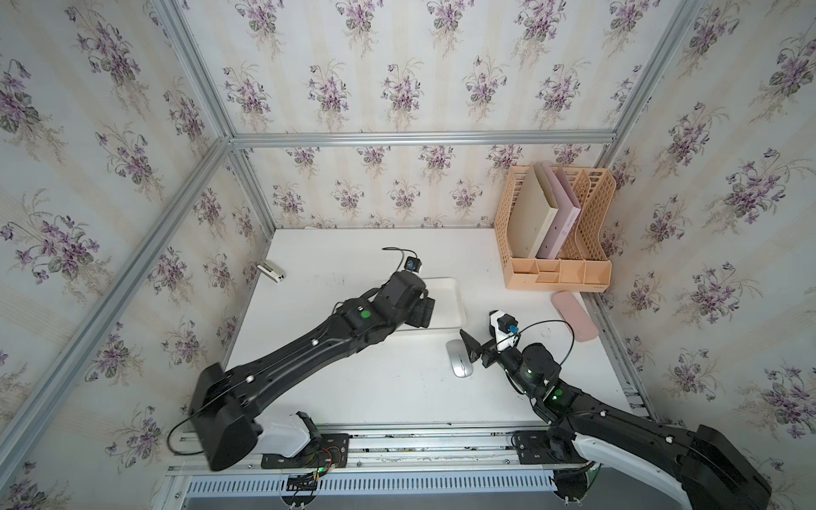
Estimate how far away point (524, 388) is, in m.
0.664
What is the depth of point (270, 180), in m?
1.110
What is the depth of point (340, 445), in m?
0.745
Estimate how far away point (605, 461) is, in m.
0.584
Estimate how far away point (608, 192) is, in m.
1.026
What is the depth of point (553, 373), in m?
0.573
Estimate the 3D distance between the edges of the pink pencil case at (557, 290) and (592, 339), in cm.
17.3
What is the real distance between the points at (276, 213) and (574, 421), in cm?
114.7
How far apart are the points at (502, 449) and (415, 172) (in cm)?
86.5
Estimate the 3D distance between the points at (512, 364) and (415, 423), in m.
0.304
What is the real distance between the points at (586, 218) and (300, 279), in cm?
105.6
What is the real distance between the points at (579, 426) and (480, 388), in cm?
29.7
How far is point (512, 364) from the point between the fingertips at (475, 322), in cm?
14.0
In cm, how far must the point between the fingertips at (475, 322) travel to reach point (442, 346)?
17.7
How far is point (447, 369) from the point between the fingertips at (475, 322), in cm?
18.2
